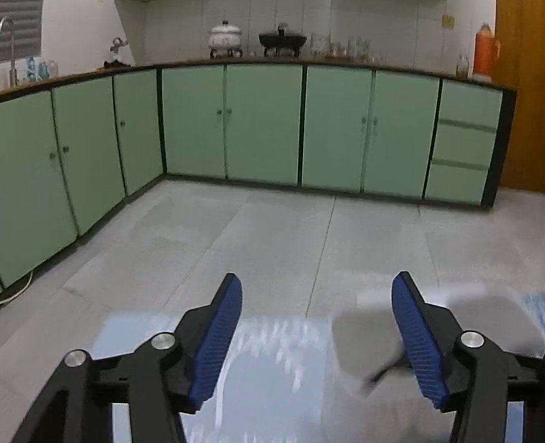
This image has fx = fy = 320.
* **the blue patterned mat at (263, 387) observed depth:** 0.273 meters
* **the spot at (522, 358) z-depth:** 0.063 meters
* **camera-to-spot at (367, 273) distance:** 1.237 meters
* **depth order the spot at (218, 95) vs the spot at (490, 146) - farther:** The spot at (218, 95)
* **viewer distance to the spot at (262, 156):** 1.879 meters
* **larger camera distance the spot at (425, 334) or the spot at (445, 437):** The spot at (445, 437)
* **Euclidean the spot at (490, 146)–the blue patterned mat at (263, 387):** 1.789 meters
